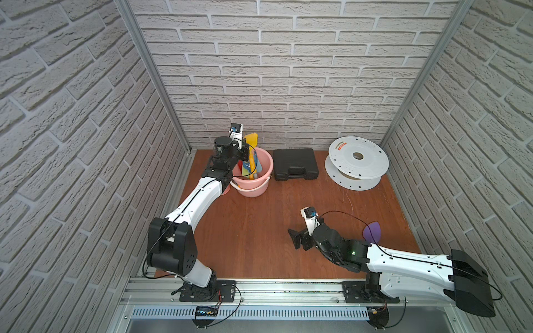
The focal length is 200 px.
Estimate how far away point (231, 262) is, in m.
0.826
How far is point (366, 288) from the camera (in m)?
0.673
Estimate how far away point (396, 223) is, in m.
0.935
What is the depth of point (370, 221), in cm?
92.7
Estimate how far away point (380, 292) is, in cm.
63.1
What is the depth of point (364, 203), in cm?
99.9
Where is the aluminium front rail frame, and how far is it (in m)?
(255, 305), 0.730 m
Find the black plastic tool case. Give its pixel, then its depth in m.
(302, 163), 1.099 m
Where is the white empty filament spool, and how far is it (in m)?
(357, 163), 1.038 m
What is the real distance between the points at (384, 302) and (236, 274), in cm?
56.0
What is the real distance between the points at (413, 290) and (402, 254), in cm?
13.0
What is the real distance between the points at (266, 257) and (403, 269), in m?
0.505
